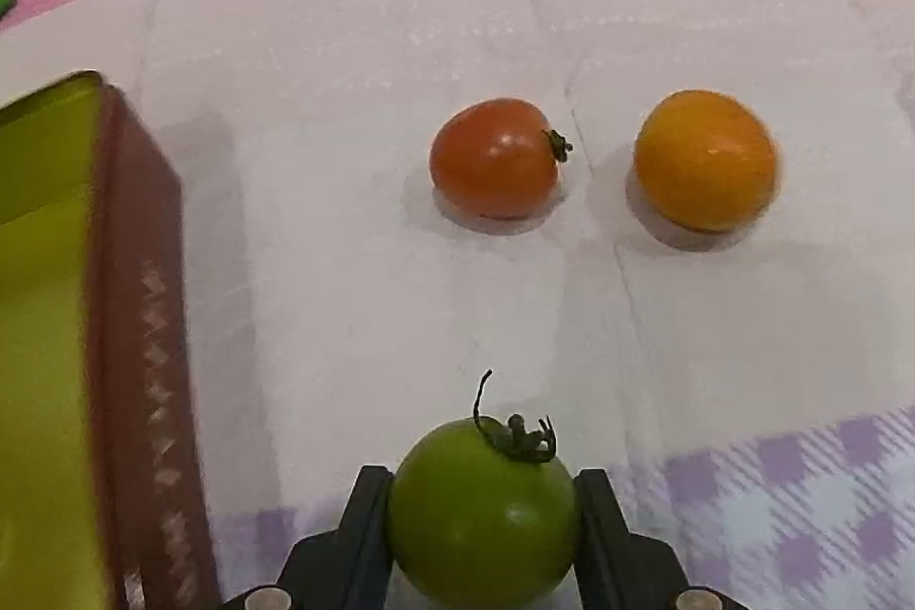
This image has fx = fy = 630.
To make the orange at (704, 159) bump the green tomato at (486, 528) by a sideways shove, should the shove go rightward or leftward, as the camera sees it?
leftward
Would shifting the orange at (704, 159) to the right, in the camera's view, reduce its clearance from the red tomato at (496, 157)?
no
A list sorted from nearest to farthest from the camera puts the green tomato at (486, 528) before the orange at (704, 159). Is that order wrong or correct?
correct
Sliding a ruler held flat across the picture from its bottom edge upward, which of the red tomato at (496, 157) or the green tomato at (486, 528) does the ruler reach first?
the green tomato
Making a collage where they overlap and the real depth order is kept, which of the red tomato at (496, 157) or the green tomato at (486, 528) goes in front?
the green tomato
